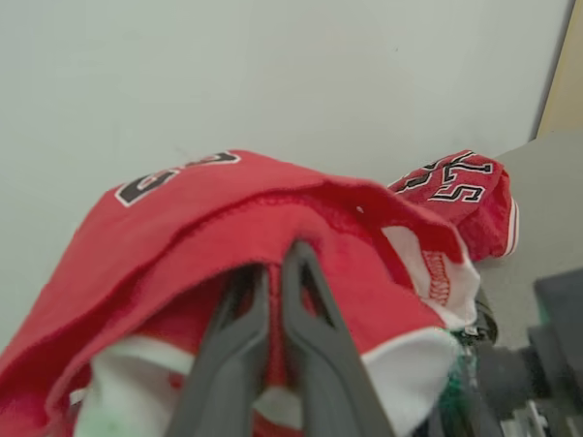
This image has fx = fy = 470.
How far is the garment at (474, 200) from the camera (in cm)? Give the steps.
Real size ≈ 13.9 cm
Endpoints: (431, 163), (516, 237)
Size in the image = √((516 - 431)² + (237 - 163)²) = 113 px
Distance = focal length · real size / size in the image = 470 · 13.9 / 113 = 57.8 cm
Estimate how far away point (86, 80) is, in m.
0.619
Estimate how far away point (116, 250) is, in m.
0.109
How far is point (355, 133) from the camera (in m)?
1.027
